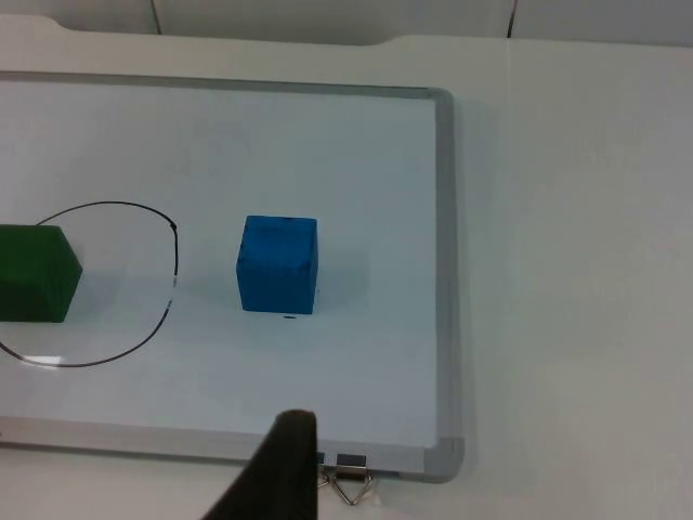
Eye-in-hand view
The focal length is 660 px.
Determine the physical width of the blue cube located at column 277, row 264.
A: 0.04 m B: 0.05 m
B
How far off is the metal clip located at column 350, row 476 from the blue cube located at column 277, row 264?
A: 0.14 m B: 0.09 m C: 0.06 m D: 0.04 m
A
